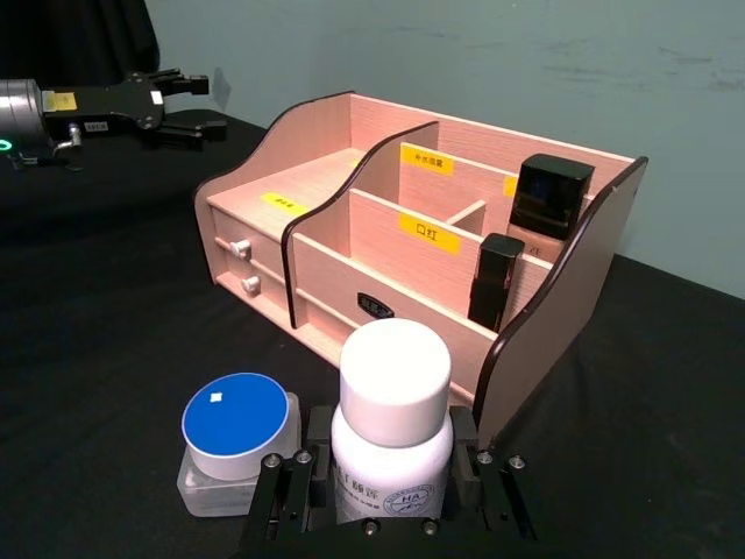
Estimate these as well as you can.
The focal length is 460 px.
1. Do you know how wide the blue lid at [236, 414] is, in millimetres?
Approx. 53 millimetres
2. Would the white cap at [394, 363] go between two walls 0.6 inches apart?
No
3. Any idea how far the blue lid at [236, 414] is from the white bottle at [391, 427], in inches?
Approx. 5.1 inches
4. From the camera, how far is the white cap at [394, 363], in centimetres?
Approx. 13.3 centimetres
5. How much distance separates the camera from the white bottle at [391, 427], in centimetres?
Approx. 12.9 centimetres
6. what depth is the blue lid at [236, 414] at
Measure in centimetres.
Approx. 23.3 centimetres
